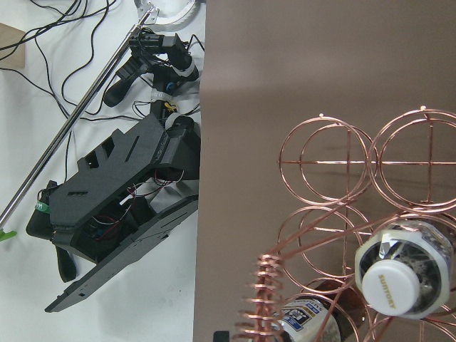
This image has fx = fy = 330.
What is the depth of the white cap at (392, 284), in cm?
24.3
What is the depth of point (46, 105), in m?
0.812
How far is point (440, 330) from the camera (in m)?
0.406
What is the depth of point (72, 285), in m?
0.589
